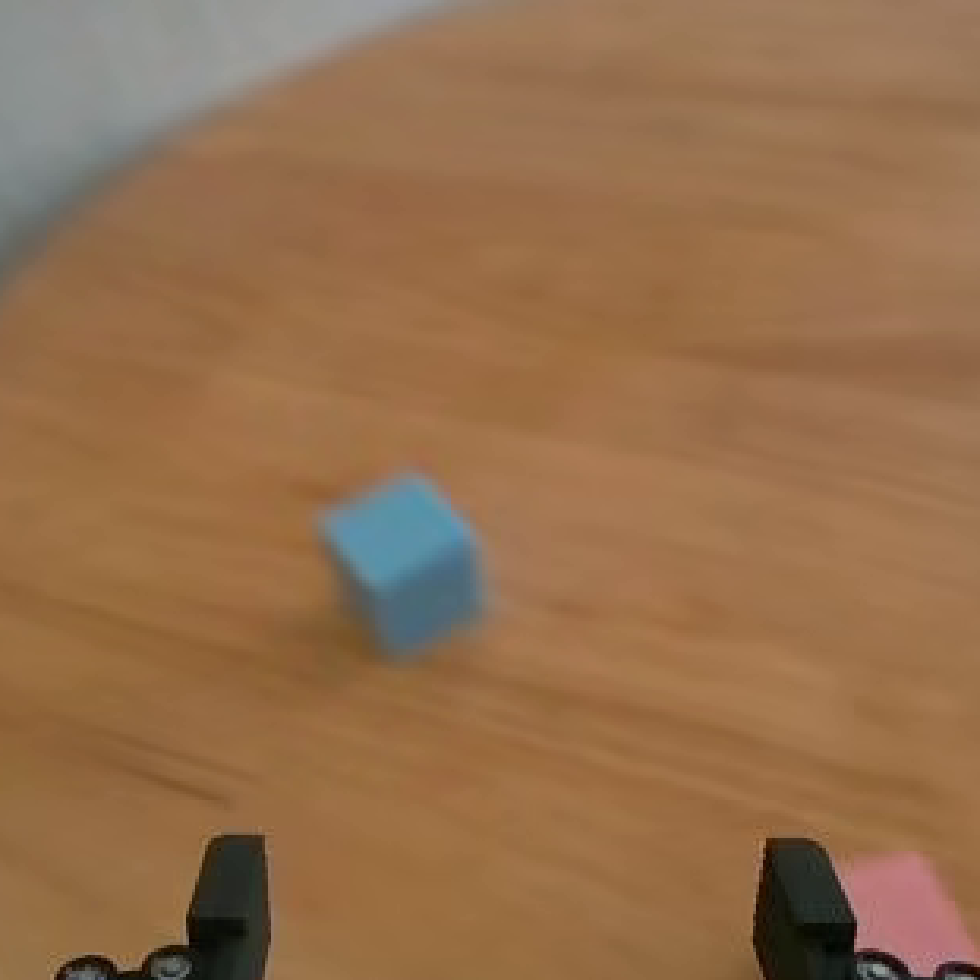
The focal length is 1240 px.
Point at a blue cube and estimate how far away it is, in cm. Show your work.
Position in the image: (398, 562)
Edges: (373, 486), (443, 637)
Span in pixels = √((443 - 373)² + (637 - 486)²) = 166 px
Physical span ≈ 4.4 cm
Distance from the camera = focal length × physical span / span in pixels = 1240 × 4.4 / 166 = 32.9 cm
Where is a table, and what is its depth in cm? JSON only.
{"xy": [956, 357], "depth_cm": 37.6}
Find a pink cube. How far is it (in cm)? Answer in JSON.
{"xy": [896, 918], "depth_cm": 22.9}
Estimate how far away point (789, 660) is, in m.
0.31
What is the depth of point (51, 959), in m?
0.28
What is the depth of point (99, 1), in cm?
49.4
